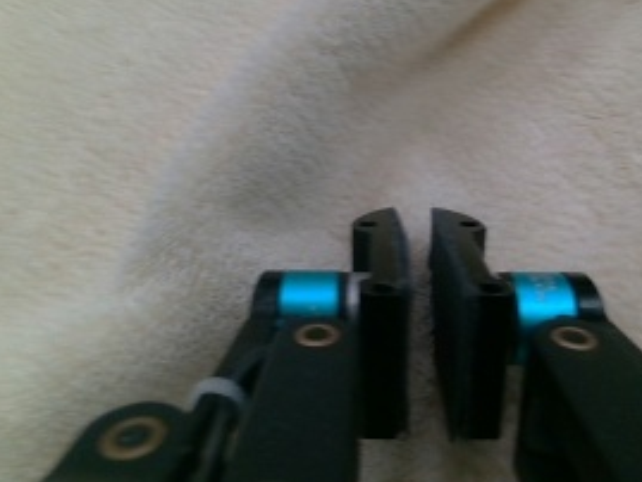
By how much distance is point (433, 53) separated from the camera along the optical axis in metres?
0.136

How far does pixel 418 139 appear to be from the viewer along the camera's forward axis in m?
0.121

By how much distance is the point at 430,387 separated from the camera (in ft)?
0.296

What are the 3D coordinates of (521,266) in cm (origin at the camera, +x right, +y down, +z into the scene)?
(3.9, 0.5, 9.8)

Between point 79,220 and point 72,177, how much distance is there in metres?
0.014

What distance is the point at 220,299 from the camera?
99 mm

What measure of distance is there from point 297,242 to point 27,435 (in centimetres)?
5.7

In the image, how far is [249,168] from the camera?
115 mm

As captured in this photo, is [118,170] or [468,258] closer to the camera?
[468,258]

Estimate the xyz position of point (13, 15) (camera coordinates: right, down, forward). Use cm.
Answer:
(-9.9, -7.3, 17.2)

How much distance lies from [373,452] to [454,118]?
0.082 metres

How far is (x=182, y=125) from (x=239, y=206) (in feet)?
0.152

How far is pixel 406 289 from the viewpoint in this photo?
0.259ft

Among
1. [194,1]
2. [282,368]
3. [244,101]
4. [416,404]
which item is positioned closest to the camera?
[282,368]

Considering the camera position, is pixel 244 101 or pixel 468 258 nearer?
pixel 468 258

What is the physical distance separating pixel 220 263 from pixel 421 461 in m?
0.051

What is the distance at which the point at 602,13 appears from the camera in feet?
0.485

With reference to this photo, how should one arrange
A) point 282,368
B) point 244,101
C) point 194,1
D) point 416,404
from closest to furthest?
point 282,368
point 416,404
point 244,101
point 194,1

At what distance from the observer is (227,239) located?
106 mm

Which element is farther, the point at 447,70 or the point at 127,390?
the point at 447,70

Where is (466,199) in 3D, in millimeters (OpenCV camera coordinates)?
(32, -9, 111)

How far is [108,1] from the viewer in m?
0.171

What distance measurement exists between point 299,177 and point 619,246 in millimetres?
75
